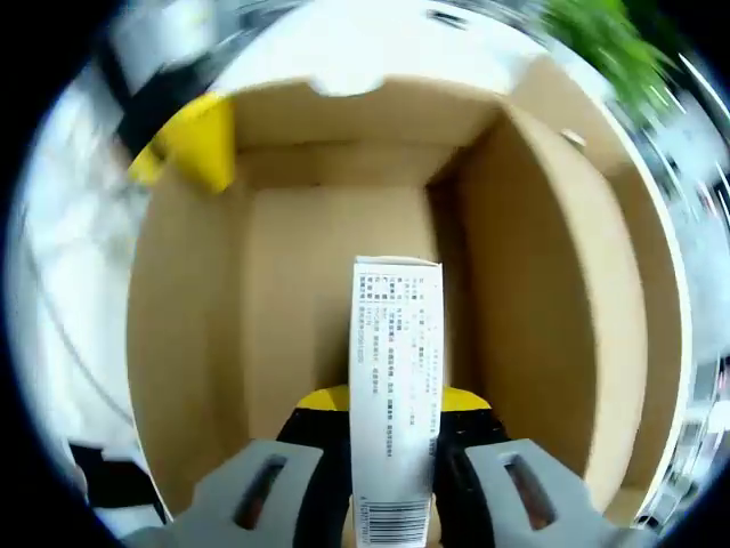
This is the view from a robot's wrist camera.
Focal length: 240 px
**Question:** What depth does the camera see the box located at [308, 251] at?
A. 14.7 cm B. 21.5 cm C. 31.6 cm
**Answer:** A.

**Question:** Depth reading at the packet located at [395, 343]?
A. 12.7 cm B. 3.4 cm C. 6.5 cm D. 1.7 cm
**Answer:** C.

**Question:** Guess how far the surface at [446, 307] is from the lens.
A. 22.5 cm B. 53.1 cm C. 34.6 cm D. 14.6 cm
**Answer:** D.

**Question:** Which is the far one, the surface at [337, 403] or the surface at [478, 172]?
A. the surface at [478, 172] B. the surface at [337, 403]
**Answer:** A.

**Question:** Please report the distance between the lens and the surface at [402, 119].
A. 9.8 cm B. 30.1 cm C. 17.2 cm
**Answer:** A.

